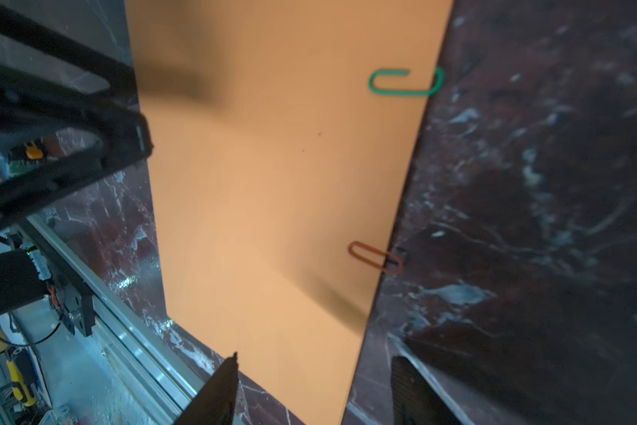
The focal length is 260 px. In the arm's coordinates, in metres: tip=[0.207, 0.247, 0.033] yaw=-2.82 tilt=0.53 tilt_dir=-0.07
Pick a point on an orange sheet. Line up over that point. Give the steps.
Orange sheet: pixel (278, 165)
Spot straight below the gripper: (342, 328)
Gap right in the picture ≈ -0.031 m
Gap up in the picture ≈ 0.067 m
Picture right, in the arm's axes = (cos(yaw), sin(yaw)) = (cos(-2.82), sin(-2.82)) = (-0.949, -0.316)
Picture up, in the arm's axes = (-sin(yaw), cos(yaw)) = (0.316, -0.949)
Move = gap right × picture right + gap up × picture up = -0.031 × (-0.949, -0.316) + 0.067 × (0.316, -0.949) = (0.051, -0.054) m
Goal = tip + move = (0.207, 0.247) + (0.051, -0.054) = (0.258, 0.193) m
Length of the move = √(0.051² + (-0.054)²) = 0.074 m
Lined up already (within 0.02 m)? 0.074 ≥ 0.02, so no
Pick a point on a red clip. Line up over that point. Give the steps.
Red clip: pixel (356, 242)
Spot straight below the gripper: (342, 328)
Gap right in the picture ≈ 0.006 m
Gap up in the picture ≈ 0.040 m
Picture right, in the arm's axes = (cos(yaw), sin(yaw)) = (cos(-2.82), sin(-2.82)) = (-0.949, -0.316)
Picture up, in the arm's axes = (-sin(yaw), cos(yaw)) = (0.316, -0.949)
Move = gap right × picture right + gap up × picture up = 0.006 × (-0.949, -0.316) + 0.040 × (0.316, -0.949) = (0.007, -0.040) m
Goal = tip + move = (0.207, 0.247) + (0.007, -0.040) = (0.214, 0.207) m
Length of the move = √(0.007² + (-0.040)²) = 0.041 m
Lined up already (within 0.02 m)? 0.041 ≥ 0.02, so no
